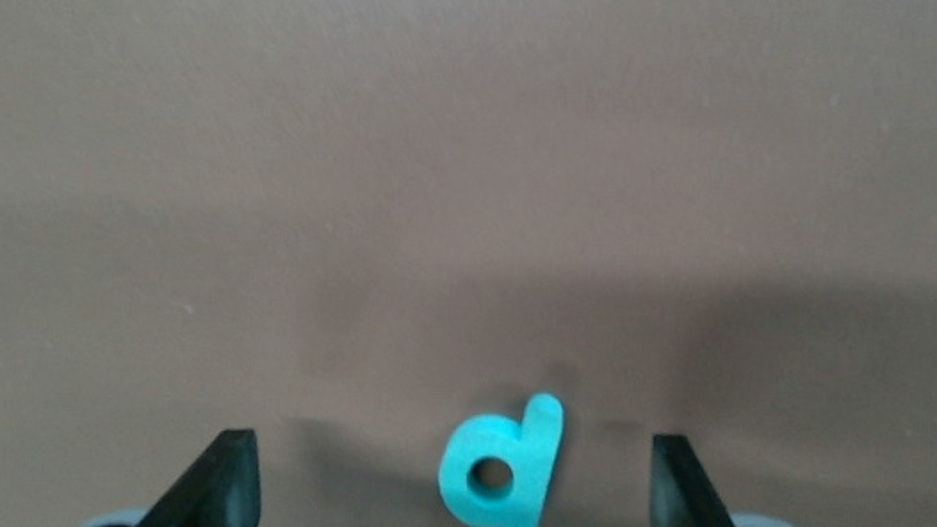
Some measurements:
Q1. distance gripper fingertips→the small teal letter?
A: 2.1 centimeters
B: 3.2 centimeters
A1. A

